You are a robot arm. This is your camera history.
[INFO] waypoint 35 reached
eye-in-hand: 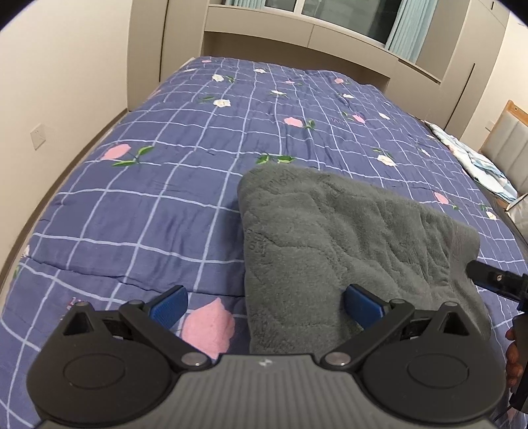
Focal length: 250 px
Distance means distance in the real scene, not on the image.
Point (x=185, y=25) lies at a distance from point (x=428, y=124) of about 1613 millimetres.
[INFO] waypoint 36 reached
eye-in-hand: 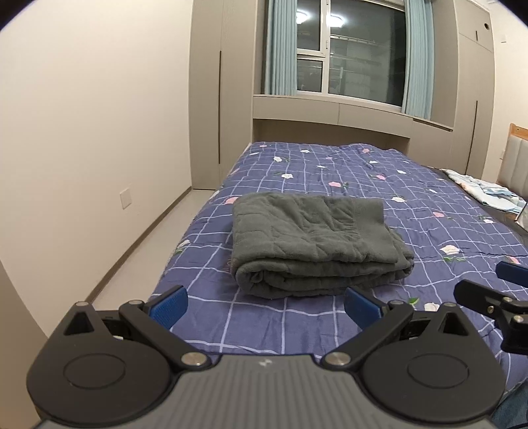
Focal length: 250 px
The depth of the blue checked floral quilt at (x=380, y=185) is 829 millimetres.
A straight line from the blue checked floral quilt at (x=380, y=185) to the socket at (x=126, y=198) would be 1258 millimetres long.
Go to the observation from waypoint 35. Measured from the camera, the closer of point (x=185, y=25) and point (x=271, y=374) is point (x=271, y=374).
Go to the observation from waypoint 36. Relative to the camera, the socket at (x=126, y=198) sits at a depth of 1197 millimetres.
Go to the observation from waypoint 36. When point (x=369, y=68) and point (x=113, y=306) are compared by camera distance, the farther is point (x=369, y=68).
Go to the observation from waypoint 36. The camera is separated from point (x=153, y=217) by 1511 millimetres.
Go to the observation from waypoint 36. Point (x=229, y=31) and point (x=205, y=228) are 1856 millimetres apart.
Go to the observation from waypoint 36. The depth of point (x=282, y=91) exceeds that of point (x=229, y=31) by 582 millimetres.
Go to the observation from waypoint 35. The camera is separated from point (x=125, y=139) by 323 millimetres.
